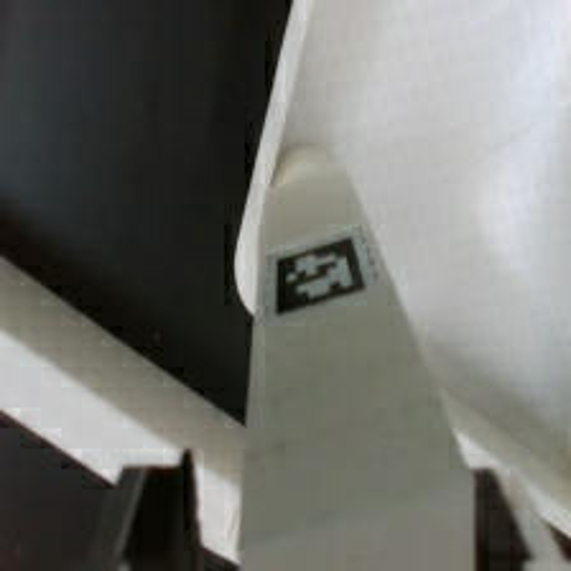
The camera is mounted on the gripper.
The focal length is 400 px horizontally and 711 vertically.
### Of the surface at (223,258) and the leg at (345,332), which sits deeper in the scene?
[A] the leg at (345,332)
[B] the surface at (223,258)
B

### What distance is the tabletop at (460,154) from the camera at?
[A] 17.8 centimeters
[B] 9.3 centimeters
A

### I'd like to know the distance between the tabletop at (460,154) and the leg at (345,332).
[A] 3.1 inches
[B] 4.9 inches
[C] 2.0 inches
B

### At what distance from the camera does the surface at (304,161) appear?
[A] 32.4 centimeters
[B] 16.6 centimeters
B

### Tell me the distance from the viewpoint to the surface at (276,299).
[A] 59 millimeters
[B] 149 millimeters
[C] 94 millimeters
C

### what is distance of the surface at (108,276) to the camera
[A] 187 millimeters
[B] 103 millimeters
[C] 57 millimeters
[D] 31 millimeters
A

